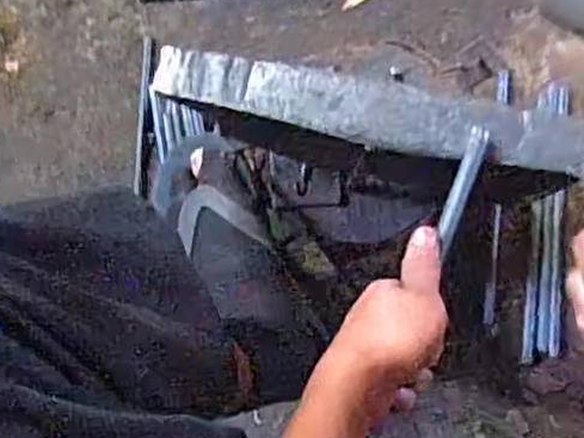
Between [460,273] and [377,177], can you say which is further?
[460,273]

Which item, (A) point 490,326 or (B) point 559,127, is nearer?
(B) point 559,127

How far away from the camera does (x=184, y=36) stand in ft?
2.989

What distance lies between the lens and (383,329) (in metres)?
0.404

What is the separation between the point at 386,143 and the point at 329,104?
4.8 cm

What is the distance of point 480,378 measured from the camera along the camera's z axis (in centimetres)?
81.7

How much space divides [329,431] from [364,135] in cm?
23.2

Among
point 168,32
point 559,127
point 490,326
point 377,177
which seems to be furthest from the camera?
point 168,32

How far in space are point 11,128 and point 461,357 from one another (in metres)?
0.615

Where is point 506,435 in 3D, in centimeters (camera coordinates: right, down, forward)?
(24.0, 24.6, 80.6)

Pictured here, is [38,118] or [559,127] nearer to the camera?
[559,127]

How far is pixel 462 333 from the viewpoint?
82.5 cm

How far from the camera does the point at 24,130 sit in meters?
0.884

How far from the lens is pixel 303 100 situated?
515mm

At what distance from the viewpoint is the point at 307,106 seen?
515 mm

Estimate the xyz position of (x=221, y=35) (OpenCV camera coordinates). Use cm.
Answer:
(-9.2, -22.5, 91.5)

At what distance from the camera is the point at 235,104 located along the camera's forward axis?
1.704 ft

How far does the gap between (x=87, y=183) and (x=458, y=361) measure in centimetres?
48.6

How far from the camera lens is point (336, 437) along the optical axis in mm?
352

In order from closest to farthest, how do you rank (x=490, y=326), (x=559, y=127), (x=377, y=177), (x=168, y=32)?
(x=559, y=127), (x=377, y=177), (x=490, y=326), (x=168, y=32)

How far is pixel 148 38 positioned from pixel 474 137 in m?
0.531

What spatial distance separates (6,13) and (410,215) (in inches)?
23.53

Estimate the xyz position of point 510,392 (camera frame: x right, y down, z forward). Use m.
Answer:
(0.244, 0.198, 0.814)
